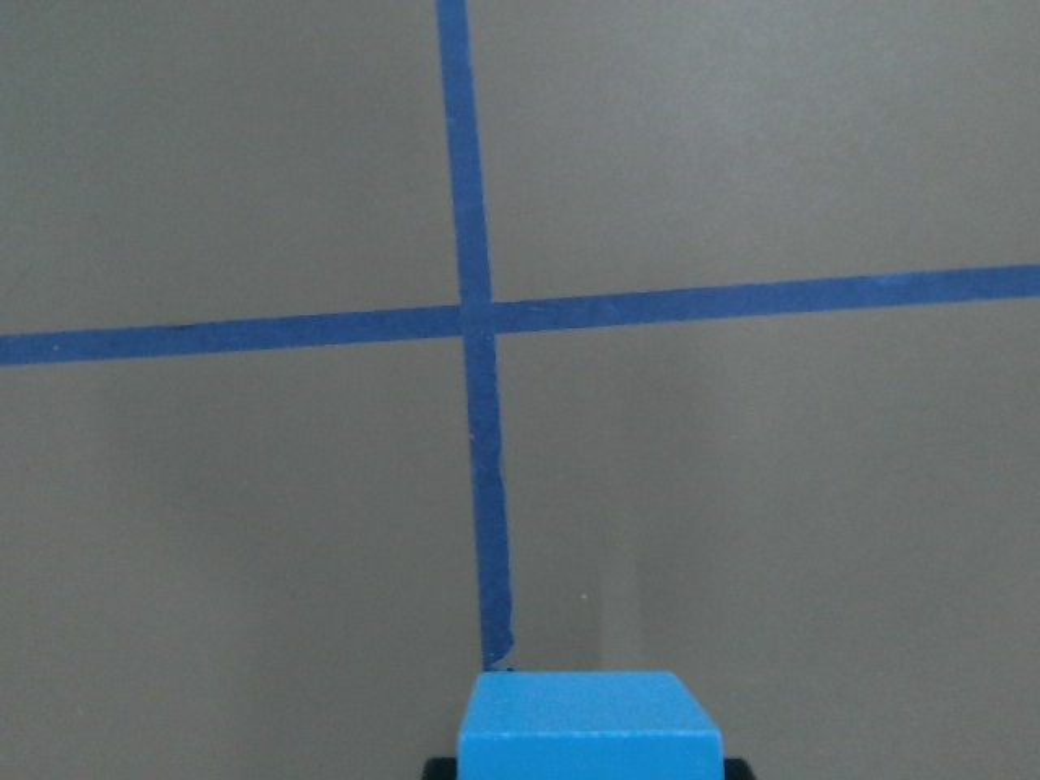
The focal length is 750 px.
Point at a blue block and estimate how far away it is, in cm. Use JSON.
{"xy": [537, 723], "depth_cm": 14.6}
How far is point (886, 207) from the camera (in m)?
0.230
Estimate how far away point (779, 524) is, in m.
0.224
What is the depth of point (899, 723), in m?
0.217
